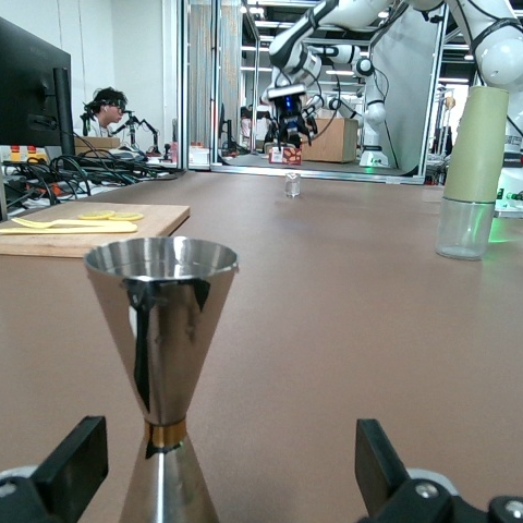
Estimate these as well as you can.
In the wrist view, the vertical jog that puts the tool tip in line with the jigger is 2.5 inches up.
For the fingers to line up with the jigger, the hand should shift 0.5 inches left.
